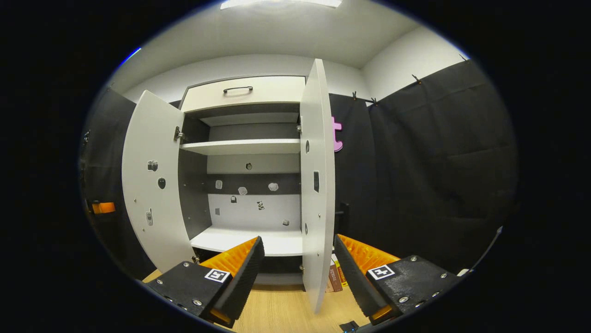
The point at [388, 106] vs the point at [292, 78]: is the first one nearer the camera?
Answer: nope
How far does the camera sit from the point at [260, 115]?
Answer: roughly 573 millimetres
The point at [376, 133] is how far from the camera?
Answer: roughly 1039 millimetres
